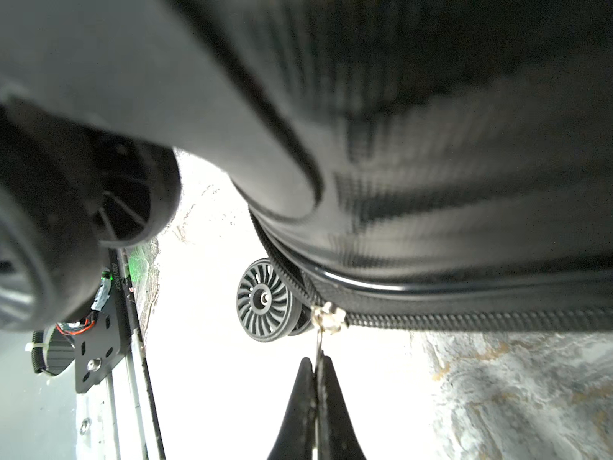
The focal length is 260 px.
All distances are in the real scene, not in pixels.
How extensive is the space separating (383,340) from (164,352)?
0.217 metres

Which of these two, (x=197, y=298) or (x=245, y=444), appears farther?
(x=197, y=298)

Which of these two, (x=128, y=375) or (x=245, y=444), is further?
(x=128, y=375)

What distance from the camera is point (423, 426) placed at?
14.5 centimetres

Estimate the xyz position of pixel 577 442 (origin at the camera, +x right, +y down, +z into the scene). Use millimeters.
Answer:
(127, 93, 114)

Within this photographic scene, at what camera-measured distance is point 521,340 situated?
136mm

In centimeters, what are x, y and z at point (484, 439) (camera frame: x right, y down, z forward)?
(9.3, 10.2, 13.0)

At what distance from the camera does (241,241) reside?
26.7cm

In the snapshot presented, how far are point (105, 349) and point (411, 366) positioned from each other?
31.0 centimetres

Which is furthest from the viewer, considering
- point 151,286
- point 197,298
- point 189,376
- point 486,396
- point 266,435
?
point 151,286

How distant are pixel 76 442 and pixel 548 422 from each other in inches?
15.44

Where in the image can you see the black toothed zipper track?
(519,319)

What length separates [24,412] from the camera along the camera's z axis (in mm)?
331

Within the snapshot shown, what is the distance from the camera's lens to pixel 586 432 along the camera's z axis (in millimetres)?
114

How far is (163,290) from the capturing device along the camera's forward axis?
11.70 inches

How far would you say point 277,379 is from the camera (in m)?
0.197

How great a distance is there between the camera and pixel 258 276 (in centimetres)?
19.9

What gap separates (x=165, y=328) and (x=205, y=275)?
6.4 centimetres
